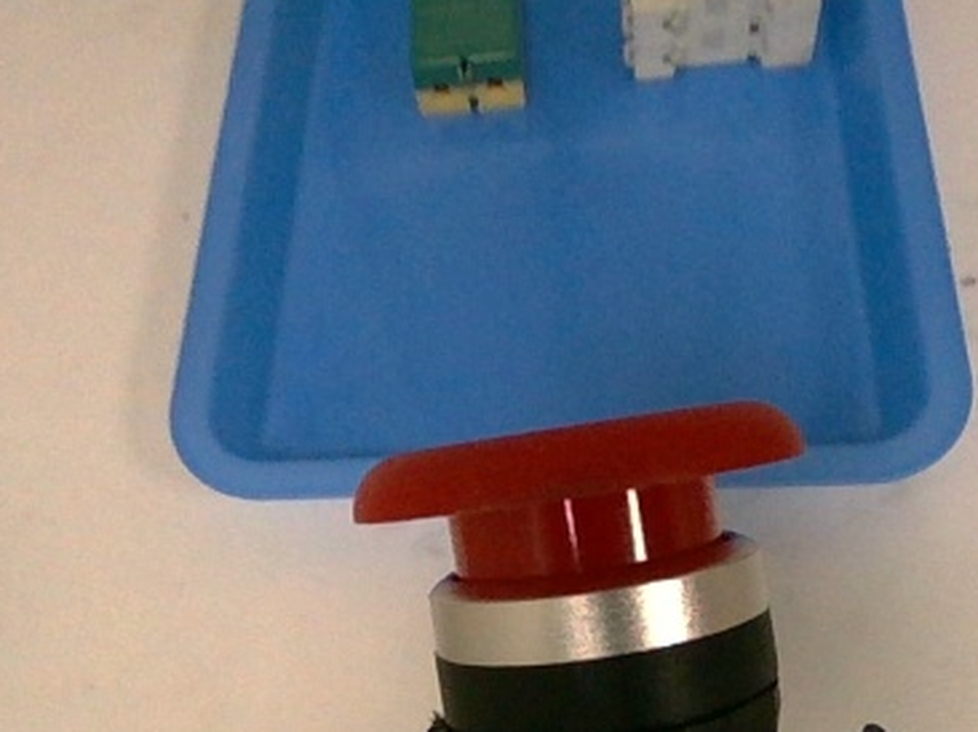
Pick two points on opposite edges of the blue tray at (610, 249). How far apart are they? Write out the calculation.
True size ≈ 25.9 cm
Edges: (215, 169), (931, 169)
Size in the image = 931 - 215 = 716 px
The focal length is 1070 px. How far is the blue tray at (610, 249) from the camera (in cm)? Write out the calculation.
Distance from the camera = focal length * true size / size in the image = 1070 * 25.9 / 716 = 38.7 cm
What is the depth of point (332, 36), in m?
0.461
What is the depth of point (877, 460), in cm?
32.8
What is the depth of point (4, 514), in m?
0.383
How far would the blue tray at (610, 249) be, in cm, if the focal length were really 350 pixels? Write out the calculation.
Distance from the camera = focal length * true size / size in the image = 350 * 25.9 / 716 = 12.7 cm
